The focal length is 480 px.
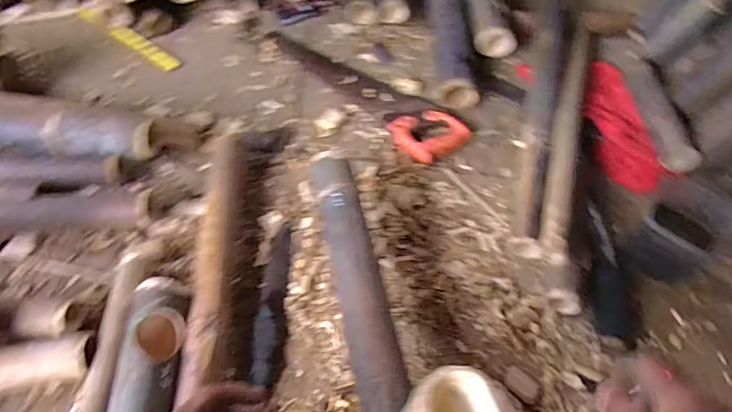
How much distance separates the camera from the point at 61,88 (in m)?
0.93

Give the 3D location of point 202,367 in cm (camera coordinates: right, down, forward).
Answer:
(-20.2, 19.9, 59.7)

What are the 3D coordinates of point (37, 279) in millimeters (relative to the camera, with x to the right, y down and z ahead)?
(-483, 108, 715)

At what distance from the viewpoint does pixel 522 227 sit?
2.513ft

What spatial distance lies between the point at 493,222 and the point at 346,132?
1.031ft

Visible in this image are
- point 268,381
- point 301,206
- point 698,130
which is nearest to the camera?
point 268,381

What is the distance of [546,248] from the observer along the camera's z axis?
2.213 ft

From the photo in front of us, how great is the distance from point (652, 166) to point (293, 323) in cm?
67.4

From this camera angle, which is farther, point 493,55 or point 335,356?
point 493,55

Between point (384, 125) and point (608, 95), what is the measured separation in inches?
17.66

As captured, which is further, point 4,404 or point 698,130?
point 698,130

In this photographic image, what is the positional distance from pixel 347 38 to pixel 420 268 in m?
0.56

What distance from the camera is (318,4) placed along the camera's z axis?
1085mm

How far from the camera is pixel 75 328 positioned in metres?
0.65

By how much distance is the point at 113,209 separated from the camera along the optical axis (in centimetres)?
78.7

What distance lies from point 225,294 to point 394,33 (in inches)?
28.22

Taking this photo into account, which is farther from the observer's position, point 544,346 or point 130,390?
point 544,346

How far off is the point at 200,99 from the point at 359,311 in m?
0.57

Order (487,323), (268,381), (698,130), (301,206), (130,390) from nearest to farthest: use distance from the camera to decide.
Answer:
(130,390)
(268,381)
(487,323)
(301,206)
(698,130)

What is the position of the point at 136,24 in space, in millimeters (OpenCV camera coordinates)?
(-481, -380, 1017)

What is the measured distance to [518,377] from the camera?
0.67 meters

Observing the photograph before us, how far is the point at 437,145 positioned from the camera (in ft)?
2.89

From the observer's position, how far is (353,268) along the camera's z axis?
62.9 centimetres
